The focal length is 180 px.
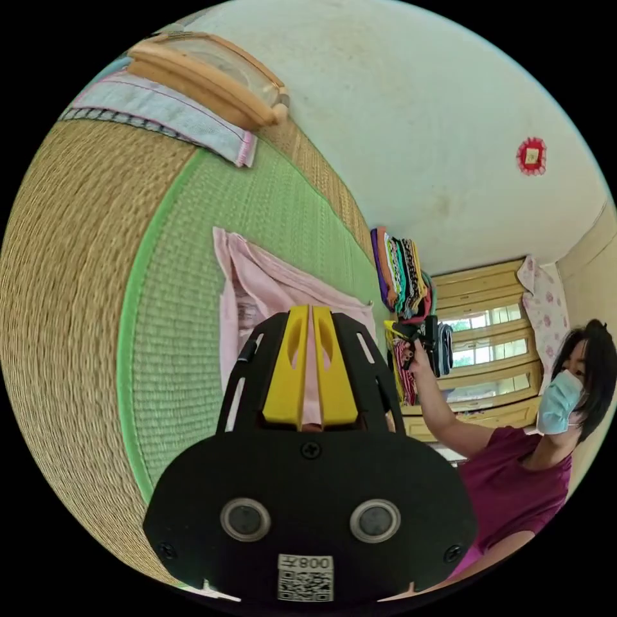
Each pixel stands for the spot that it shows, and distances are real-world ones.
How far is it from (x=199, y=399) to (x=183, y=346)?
0.204 ft

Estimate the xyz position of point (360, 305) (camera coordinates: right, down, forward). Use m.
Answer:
(0.187, -0.027, 0.652)

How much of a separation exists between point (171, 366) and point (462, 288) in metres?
2.70

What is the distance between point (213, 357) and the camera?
0.20 metres

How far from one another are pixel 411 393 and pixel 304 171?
4.038 feet

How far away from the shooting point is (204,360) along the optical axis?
0.18 meters

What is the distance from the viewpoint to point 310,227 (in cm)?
45.3

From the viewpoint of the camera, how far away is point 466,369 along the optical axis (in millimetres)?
1684

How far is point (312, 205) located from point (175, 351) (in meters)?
0.51

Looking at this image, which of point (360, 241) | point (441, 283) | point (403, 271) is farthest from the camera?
point (441, 283)

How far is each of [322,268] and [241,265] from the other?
0.27 meters

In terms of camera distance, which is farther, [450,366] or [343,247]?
[450,366]

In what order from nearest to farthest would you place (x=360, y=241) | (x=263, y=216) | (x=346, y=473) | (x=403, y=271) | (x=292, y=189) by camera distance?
(x=346, y=473)
(x=263, y=216)
(x=292, y=189)
(x=360, y=241)
(x=403, y=271)

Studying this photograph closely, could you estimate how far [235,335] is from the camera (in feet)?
0.66

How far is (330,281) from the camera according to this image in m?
0.50

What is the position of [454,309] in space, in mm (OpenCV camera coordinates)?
(1825, -45, 1845)

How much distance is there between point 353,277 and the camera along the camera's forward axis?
2.275 feet

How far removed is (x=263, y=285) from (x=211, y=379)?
15.1 centimetres

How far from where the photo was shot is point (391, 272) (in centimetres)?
109.3

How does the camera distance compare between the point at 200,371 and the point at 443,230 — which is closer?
the point at 200,371

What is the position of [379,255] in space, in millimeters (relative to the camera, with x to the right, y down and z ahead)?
(474, -389, 1139)

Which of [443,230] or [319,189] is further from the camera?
[443,230]

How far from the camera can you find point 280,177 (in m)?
0.37
